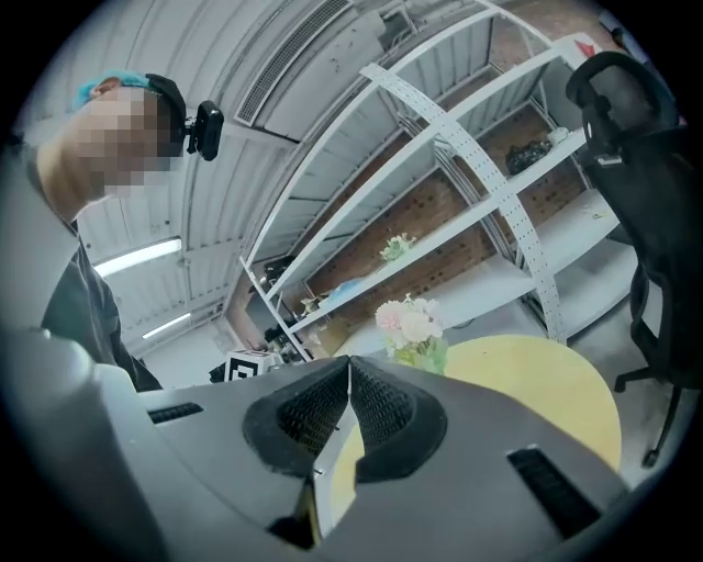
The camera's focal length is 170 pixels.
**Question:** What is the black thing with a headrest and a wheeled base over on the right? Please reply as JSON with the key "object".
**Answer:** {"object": "office chair"}

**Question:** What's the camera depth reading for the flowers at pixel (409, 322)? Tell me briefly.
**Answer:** Roughly 0.23 m from the viewpoint.

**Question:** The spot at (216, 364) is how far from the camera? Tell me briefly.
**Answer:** The camera is 4.01 m from the spot at (216, 364).

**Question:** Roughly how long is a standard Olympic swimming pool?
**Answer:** A standard Olympic swimming pool is 50 metres long.

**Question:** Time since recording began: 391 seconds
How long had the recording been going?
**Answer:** The recording had been going for 391 seconds.

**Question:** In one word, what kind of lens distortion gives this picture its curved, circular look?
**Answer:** Fisheye

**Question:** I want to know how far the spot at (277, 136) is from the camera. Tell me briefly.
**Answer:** Roughly 1.29 m.

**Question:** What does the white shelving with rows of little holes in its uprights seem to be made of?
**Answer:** Painted metal

